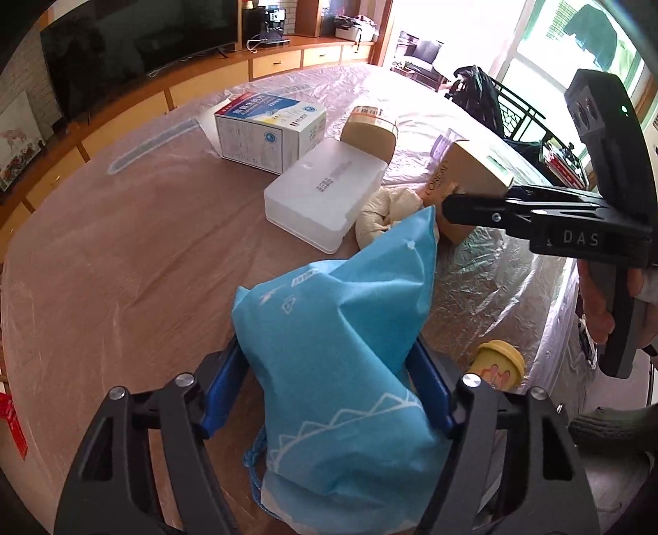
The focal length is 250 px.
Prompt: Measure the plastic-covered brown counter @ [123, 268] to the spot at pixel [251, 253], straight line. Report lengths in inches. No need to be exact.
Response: 4

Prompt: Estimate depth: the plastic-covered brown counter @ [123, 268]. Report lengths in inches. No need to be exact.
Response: 5

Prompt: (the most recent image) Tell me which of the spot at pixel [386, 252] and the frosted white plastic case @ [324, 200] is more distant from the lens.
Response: frosted white plastic case @ [324, 200]

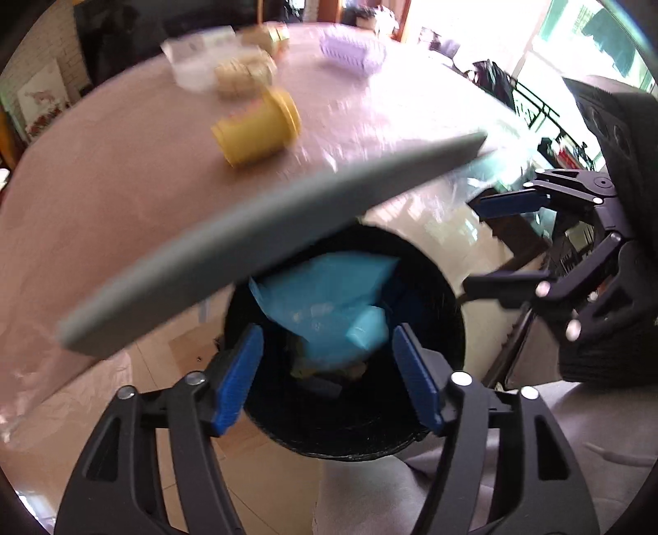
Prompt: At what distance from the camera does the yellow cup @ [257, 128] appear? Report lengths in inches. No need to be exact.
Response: 4

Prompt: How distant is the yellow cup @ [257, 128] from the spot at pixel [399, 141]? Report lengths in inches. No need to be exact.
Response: 4

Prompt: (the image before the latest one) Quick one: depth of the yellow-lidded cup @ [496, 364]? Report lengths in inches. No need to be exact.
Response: 4

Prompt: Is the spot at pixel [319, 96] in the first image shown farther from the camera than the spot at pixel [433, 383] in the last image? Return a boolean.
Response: true

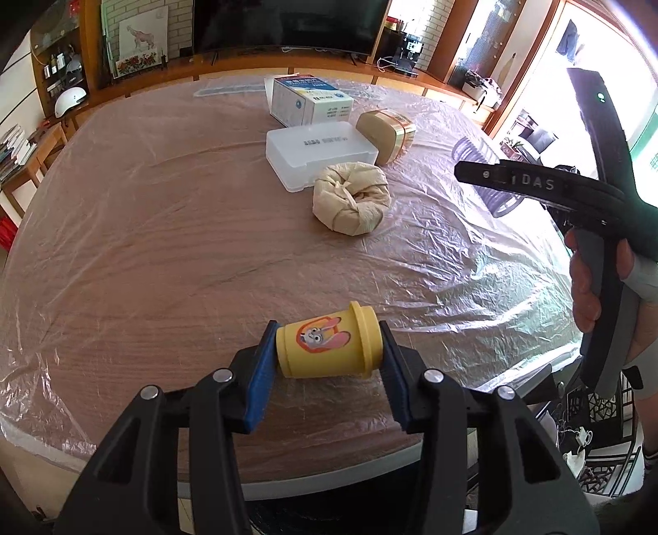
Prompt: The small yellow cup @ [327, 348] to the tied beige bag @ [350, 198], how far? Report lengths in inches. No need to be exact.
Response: 4

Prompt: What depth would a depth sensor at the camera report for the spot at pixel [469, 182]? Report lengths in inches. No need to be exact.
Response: 6

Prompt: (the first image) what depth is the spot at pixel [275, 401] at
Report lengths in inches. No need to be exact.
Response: 3

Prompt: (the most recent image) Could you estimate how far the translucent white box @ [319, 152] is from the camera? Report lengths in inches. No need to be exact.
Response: 7

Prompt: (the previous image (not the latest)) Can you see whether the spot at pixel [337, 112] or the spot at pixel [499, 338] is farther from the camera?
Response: spot at pixel [499, 338]

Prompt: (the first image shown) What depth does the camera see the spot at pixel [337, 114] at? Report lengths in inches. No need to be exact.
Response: 9

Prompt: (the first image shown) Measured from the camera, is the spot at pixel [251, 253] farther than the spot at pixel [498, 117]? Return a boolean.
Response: false

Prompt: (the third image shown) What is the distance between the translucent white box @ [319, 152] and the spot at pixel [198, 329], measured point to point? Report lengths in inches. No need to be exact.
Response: 6

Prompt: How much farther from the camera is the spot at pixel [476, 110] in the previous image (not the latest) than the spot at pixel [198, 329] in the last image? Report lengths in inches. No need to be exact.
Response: 4

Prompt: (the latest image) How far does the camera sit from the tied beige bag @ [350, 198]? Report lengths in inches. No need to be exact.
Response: 6

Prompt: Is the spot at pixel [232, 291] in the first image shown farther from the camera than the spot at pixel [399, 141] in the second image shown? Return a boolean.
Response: false

